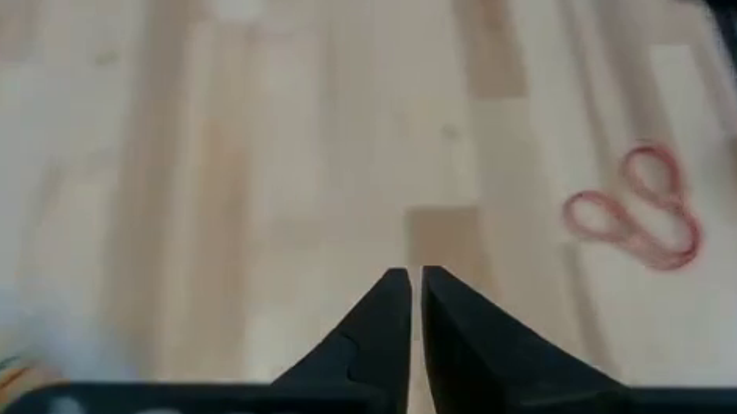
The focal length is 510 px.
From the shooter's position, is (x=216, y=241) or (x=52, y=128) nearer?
(x=216, y=241)

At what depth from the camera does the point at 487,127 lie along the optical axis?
32.0 cm

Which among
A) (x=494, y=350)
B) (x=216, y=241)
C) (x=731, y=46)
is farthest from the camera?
(x=731, y=46)

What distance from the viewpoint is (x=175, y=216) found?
29.5cm

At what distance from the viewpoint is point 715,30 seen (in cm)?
35.2

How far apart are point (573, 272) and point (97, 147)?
0.29 metres

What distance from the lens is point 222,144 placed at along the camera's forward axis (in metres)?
0.31

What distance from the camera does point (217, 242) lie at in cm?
28.9

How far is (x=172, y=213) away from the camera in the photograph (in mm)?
296

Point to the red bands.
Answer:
[655, 256]

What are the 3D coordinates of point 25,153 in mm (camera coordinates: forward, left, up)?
(309, 210, 33)

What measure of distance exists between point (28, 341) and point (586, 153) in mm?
335

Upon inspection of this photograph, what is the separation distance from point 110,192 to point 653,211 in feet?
1.06

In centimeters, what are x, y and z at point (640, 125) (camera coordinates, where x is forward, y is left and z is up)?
(32.1, -17.5, 5.2)

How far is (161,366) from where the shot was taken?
0.866 ft

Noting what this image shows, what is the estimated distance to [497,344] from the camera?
0.07m

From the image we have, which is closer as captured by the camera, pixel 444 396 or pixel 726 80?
pixel 444 396

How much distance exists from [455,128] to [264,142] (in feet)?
0.39
